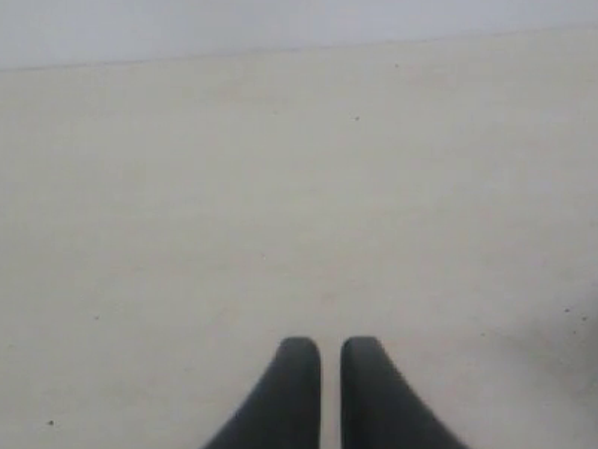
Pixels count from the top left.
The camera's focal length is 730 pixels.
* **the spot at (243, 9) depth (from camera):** 64.4 cm
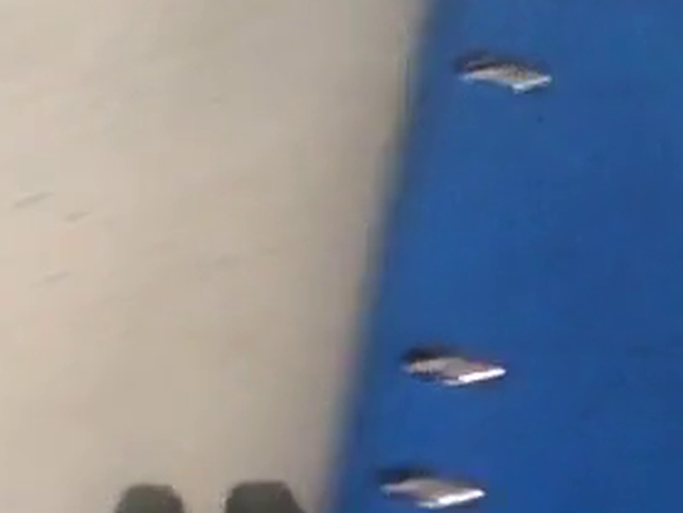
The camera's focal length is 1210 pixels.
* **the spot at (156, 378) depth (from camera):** 19.9 cm
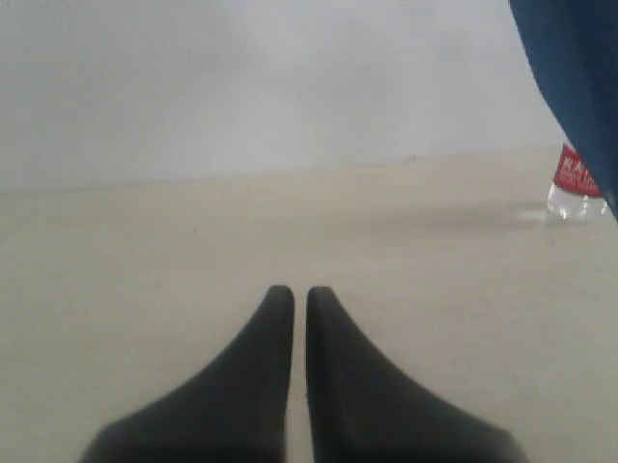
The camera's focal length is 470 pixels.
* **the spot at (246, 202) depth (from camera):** 60.0 cm
